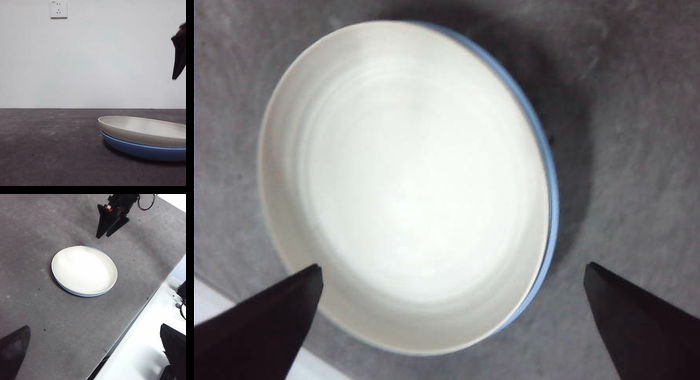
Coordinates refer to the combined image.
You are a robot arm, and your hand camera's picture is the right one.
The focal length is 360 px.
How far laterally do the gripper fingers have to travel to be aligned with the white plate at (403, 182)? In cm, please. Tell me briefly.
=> For the white plate at (403, 182): 3.5 cm to the left.
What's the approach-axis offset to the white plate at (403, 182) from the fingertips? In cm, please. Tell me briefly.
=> Roughly 13.0 cm ahead of the tips.
